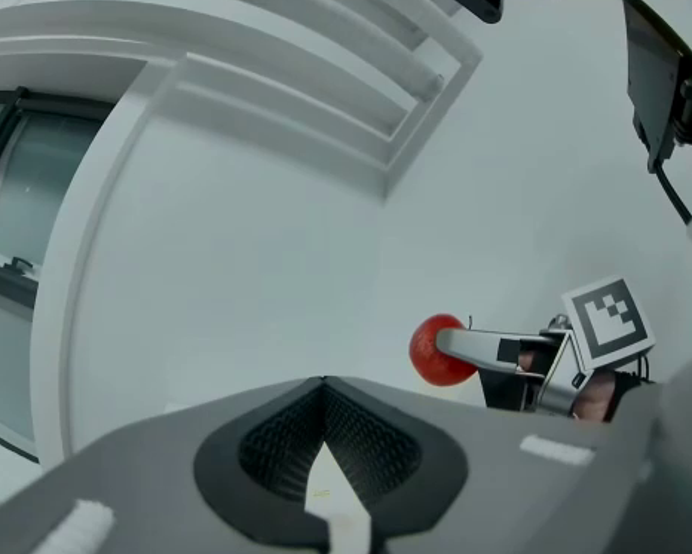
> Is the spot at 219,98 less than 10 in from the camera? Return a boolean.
False
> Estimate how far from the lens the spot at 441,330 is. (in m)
0.212 m, roughly.
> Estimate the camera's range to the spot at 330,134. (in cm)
The spot at 330,134 sits about 82.1 cm away.
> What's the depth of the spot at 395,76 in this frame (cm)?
About 70.3 cm.
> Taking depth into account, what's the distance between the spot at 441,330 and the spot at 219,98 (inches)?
Somewhere around 37.6 in.
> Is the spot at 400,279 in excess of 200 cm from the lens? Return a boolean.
False
